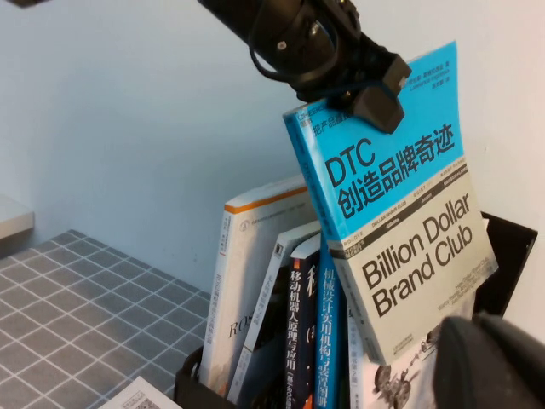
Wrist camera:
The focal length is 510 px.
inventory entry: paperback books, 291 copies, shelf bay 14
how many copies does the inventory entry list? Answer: it lists 291 copies.
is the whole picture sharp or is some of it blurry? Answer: the books are fairly sharp, but the dark shape at the lower right is blurry.
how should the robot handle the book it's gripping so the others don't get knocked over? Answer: keep a firm grip and move it slowly and straight, clear of the books standing next to it.
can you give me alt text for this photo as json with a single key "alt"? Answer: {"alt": "a black robot gripper holding a blue and cream book above a row of upright books, with a grey tiled surface to the left"}
I want to know how far the point at <503, 247> is from the camera. Answer: 57 cm
